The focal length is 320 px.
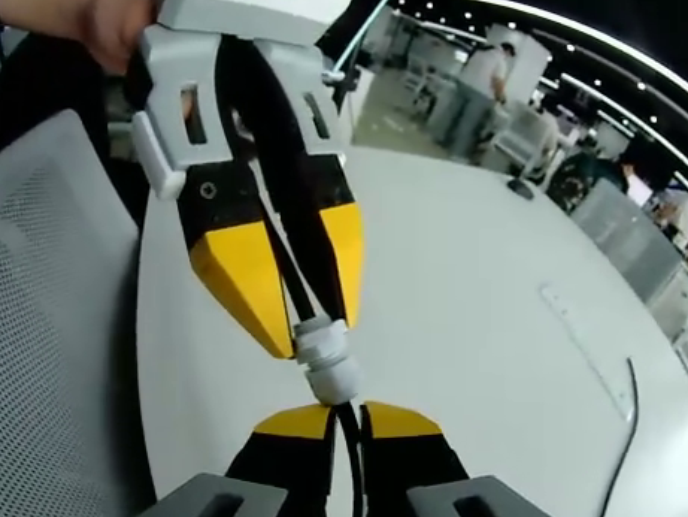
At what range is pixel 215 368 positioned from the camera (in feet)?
0.749

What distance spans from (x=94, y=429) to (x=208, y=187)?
0.682 ft

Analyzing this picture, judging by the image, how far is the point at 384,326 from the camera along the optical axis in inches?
12.50

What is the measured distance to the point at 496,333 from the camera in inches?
14.16

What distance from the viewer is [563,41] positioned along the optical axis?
316.6 cm

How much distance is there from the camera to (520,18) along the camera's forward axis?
3.450m

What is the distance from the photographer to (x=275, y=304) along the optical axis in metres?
0.099

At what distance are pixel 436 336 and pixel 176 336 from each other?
0.260m

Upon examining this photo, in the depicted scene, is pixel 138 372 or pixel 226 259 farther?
pixel 138 372

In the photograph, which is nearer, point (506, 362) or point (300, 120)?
point (300, 120)

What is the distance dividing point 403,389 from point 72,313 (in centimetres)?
29.1

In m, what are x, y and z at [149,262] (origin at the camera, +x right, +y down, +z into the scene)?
(-0.196, 0.005, 0.277)

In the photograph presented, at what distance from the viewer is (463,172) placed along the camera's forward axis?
2.580ft

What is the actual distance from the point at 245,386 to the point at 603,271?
3.112 feet

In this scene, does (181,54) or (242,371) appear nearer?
(181,54)

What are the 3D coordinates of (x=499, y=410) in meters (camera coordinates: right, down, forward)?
(0.163, 0.159, 0.275)

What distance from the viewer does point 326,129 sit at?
12.4 cm
